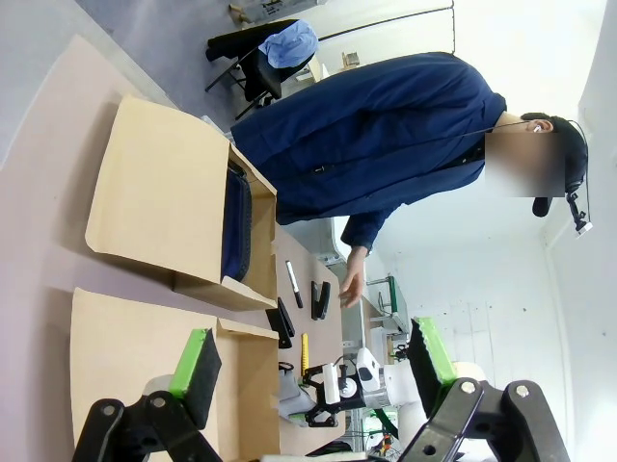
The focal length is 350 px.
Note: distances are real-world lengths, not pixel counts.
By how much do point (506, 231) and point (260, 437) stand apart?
13.211 feet

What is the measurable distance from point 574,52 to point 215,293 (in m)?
3.194

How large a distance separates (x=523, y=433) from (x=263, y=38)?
7.585ft

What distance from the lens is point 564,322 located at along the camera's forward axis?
2.965m

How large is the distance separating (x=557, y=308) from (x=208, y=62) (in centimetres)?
408.5

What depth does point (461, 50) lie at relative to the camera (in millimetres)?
2325

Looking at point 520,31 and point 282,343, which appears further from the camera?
point 520,31

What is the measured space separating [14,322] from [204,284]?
10.46 inches

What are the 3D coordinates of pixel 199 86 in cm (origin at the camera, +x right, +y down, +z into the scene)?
(-71.3, -98.1, 206.2)

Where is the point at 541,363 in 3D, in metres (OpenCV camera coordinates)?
(2.391, 1.306, 2.857)

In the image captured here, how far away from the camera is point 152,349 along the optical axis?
0.348 m

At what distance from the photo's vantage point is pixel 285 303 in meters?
0.848

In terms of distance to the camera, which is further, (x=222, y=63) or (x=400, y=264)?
(x=400, y=264)

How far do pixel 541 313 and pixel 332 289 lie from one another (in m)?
3.166

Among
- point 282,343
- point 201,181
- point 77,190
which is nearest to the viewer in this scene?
point 77,190

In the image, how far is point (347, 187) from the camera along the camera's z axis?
0.837m

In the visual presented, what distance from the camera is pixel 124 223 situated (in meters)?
0.361

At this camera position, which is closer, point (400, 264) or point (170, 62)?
point (170, 62)

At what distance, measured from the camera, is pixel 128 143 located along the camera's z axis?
0.388 meters

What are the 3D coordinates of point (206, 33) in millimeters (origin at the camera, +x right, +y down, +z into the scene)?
(-746, -1495, 2194)

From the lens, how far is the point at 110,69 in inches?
16.09

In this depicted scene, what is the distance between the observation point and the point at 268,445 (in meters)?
0.533

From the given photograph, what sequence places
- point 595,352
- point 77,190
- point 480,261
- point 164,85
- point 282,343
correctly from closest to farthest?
point 77,190, point 282,343, point 164,85, point 595,352, point 480,261
